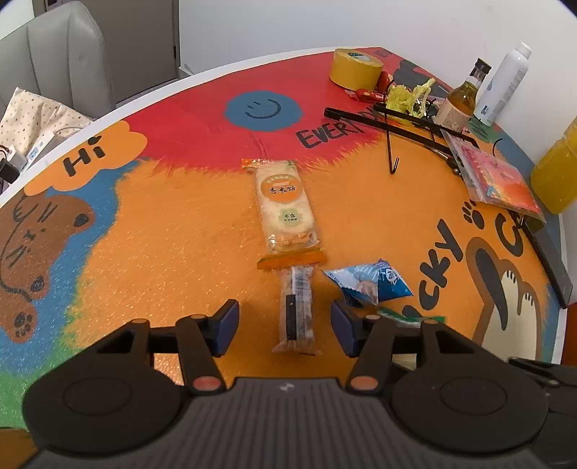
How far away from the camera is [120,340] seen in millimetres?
79

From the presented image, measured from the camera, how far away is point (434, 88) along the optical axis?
18.55 inches

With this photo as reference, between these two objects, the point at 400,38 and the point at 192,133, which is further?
the point at 400,38

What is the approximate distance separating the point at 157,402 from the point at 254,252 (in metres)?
0.158

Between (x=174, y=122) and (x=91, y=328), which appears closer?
(x=91, y=328)

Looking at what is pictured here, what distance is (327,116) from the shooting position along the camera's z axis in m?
0.301

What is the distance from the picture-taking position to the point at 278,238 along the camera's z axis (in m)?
0.184

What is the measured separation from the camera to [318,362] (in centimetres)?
17.0

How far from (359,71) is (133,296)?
400mm

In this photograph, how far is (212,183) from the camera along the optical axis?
0.758 ft

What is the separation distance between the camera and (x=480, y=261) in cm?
23.8

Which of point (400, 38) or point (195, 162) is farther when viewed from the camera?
point (400, 38)

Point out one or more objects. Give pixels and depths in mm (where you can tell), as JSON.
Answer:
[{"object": "slim clear snack stick", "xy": [298, 310]}, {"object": "table", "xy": [144, 231], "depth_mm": 198}, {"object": "orange rice cracker pack", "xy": [285, 209], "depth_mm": 196}, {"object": "yellow tape roll", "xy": [355, 69], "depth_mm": 330}, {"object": "crumpled blue wrapper", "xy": [371, 283], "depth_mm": 170}]

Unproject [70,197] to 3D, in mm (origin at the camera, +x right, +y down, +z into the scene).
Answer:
(-214, -44, 201)

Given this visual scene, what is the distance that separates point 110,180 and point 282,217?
17.6 centimetres

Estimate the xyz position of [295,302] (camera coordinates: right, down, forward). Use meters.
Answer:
(0.006, 0.039, 0.169)

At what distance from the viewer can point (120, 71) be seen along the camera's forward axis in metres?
1.211

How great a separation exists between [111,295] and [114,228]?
6.0 centimetres
